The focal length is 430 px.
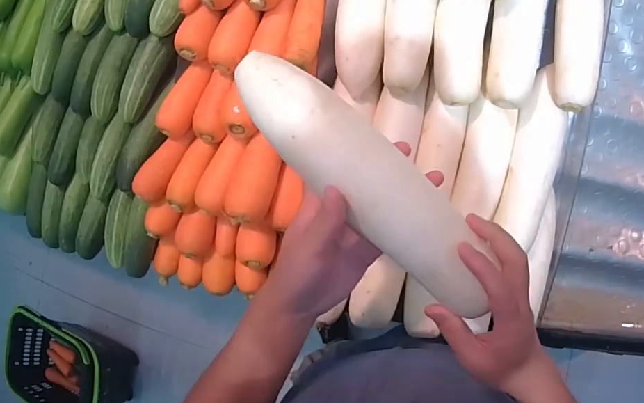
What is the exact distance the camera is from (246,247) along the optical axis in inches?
22.42

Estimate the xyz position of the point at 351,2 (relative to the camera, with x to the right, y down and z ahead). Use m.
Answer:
(0.031, -0.257, 0.513)

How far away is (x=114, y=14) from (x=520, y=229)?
680 millimetres

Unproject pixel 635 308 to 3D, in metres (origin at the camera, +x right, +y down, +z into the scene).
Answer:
(0.532, 0.187, 0.576)

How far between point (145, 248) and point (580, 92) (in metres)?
0.650

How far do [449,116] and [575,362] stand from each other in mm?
1392

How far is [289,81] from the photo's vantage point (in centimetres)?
30.5

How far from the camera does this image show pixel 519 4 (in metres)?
0.441

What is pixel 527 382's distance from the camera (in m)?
0.317

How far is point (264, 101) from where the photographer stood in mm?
307

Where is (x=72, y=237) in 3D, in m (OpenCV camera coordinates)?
(-0.456, 0.061, 0.681)

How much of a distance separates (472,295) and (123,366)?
68.12 inches

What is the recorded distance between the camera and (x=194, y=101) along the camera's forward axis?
1.880 ft

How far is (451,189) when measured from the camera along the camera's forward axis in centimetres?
54.1

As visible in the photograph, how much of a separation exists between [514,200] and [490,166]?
53 millimetres

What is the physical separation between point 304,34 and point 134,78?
0.286 meters

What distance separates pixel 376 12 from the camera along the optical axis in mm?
502

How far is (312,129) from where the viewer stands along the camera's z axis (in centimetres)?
30.1
